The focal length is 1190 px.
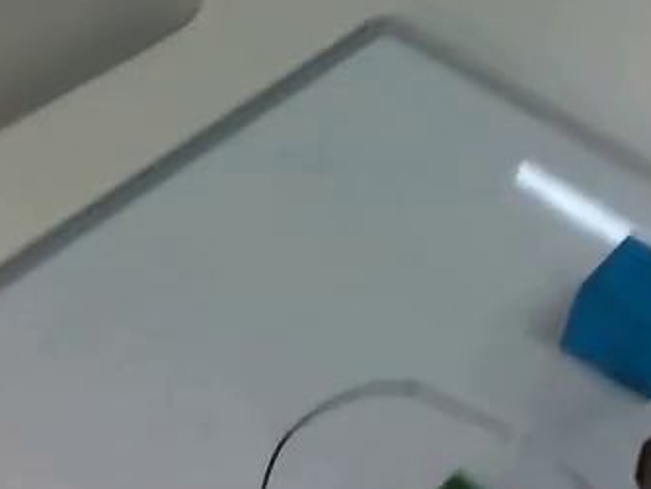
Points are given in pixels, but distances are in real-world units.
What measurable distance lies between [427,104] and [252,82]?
108 mm

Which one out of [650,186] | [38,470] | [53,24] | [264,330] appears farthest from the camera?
[53,24]

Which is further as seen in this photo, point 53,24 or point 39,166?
point 53,24

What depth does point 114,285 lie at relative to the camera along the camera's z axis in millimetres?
610

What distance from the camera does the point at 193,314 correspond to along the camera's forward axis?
0.599 meters

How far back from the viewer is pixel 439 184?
2.184 ft

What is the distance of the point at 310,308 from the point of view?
60.3 centimetres

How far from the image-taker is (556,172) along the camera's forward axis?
2.213 feet

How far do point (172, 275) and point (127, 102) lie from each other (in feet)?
0.481

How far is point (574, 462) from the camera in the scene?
0.550 m

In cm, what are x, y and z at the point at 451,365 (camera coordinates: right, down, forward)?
(6.0, 5.8, 58.3)

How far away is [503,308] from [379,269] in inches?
2.59

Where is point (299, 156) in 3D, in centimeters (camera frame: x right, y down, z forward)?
(-1.5, -5.0, 67.8)

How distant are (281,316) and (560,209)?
0.551ft

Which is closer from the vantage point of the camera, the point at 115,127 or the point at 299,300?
the point at 299,300

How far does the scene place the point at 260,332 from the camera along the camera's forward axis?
59.3 cm

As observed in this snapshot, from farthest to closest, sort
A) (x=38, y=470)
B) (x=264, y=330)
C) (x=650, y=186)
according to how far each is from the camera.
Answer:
(x=650, y=186)
(x=264, y=330)
(x=38, y=470)

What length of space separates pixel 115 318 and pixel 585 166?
0.275 metres

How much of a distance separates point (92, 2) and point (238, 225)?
0.631 feet

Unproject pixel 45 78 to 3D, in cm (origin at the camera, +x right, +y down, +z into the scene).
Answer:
(-17.6, -10.4, 74.1)

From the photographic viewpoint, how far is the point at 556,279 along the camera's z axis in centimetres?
62.1

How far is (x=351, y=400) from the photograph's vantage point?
56.7 cm
